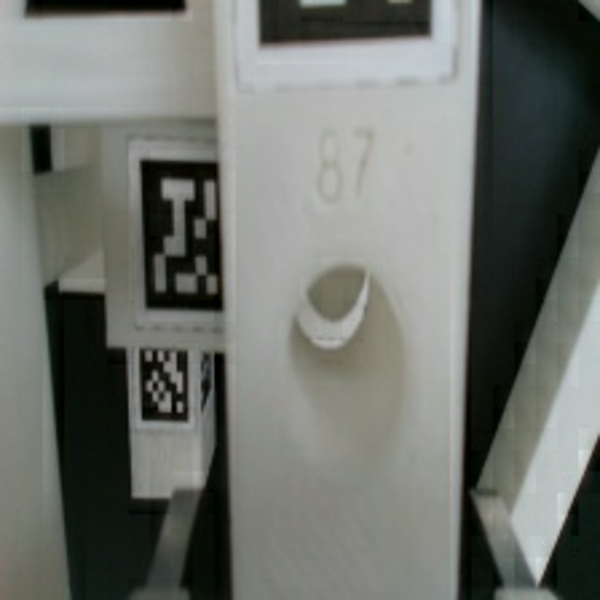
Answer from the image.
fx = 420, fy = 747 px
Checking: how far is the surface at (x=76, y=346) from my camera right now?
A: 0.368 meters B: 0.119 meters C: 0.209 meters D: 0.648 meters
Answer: C: 0.209 meters
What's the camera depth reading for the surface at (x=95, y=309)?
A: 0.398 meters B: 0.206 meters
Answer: B: 0.206 meters
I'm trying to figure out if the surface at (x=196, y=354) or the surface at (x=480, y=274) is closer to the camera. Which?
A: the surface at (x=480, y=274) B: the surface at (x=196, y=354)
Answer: B: the surface at (x=196, y=354)
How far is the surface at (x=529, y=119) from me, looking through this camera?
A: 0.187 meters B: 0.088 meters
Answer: A: 0.187 meters
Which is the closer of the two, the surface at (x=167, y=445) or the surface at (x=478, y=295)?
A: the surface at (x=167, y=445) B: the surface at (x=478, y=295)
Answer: A: the surface at (x=167, y=445)
